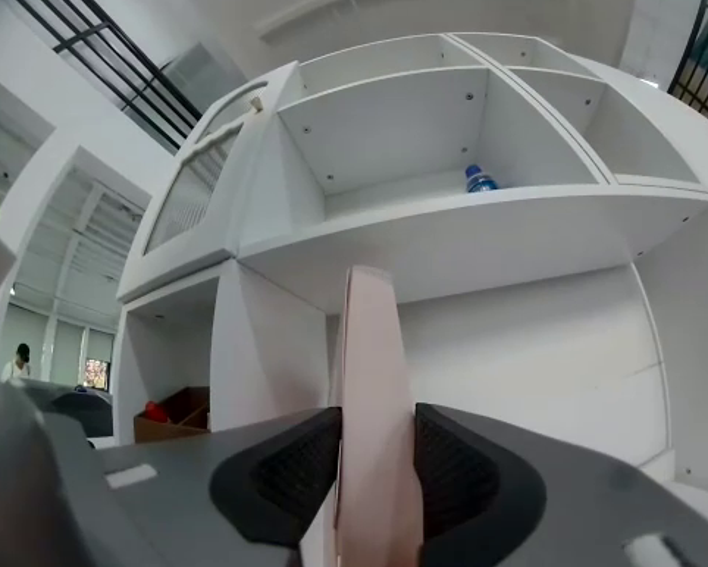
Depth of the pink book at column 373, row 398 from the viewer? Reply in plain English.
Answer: Roughly 9.9 cm from the viewpoint.
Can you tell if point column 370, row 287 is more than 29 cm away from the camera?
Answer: no
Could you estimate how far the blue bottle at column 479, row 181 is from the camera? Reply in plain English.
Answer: Close to 36.0 cm.
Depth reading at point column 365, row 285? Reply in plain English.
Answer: I'd estimate 15.3 cm.
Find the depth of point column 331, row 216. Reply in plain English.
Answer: 52.4 cm from the camera.
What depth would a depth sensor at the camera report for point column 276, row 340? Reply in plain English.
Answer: It's about 26.1 cm away.
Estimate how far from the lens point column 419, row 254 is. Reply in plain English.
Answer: 23.8 cm or so.
